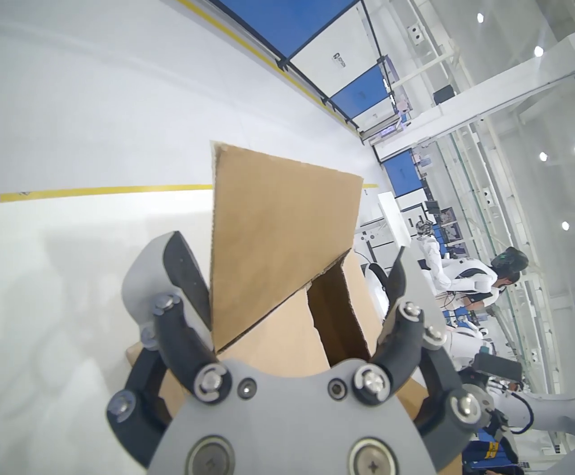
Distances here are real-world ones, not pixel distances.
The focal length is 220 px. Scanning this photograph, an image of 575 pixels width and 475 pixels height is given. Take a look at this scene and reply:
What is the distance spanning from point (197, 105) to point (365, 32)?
2509mm

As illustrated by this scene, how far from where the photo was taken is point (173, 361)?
0.214 ft

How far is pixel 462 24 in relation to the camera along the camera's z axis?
4.100 m

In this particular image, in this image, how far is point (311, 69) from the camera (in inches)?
112.72

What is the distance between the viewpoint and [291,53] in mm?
2491

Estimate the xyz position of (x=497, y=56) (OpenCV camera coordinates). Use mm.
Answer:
(4177, -3719, 3830)

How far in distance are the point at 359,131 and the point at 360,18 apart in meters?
3.236

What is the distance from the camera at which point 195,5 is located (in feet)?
5.127

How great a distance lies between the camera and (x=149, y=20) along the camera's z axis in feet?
3.776

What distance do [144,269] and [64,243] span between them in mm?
208

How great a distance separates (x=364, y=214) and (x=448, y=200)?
377.8cm

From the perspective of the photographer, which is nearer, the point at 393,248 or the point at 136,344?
the point at 136,344

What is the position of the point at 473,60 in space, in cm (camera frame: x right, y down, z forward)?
(398.1, -392.9, 427.2)

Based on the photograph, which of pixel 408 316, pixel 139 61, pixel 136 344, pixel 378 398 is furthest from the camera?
pixel 139 61

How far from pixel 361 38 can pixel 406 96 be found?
3.514 m

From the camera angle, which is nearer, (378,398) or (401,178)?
(378,398)

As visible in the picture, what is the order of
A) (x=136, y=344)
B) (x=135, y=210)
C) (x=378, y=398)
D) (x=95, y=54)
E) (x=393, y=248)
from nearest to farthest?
(x=378, y=398) → (x=136, y=344) → (x=135, y=210) → (x=95, y=54) → (x=393, y=248)

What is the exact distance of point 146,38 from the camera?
43.65 inches

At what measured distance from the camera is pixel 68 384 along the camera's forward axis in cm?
17.4

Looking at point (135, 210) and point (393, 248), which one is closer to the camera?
point (135, 210)

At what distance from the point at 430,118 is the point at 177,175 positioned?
19.969 feet

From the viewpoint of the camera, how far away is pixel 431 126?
16.529 ft

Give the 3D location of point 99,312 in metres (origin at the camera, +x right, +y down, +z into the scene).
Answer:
(-0.199, 0.077, 0.209)
